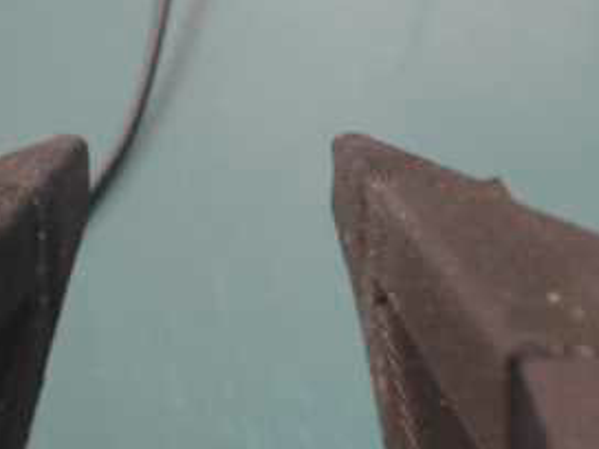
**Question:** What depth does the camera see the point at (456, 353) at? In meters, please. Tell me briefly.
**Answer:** Roughly 0.094 meters from the viewpoint.

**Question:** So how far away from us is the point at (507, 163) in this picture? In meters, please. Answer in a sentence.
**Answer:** The depth is 0.379 meters.

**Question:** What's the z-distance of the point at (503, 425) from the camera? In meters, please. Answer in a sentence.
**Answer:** It's 0.083 meters away.

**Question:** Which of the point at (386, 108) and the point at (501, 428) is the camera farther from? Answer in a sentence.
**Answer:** The point at (386, 108) is further.

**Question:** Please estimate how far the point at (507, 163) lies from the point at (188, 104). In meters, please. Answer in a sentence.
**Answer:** My estimate is 0.086 meters.

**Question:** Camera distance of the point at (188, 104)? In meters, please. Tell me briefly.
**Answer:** Roughly 0.383 meters from the viewpoint.

